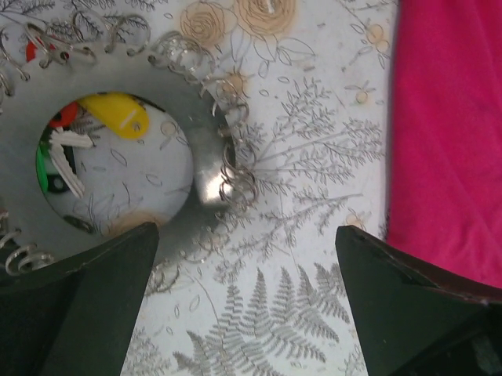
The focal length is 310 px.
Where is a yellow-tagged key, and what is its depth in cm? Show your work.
Position in the image: (115, 109)
Endpoints: (105, 125), (128, 96)
Size in the image = sqrt((128 - 105)^2 + (125 - 96)^2) = 37 px
Physical size ≈ 2.2 cm
Distance from the camera = focal length * physical size / size in the image = 310 * 2.2 / 37 = 18.4 cm
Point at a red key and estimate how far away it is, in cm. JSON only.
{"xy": [67, 115], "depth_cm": 17.0}
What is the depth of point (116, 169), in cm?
18.7
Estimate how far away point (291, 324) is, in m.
0.232
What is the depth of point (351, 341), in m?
0.246
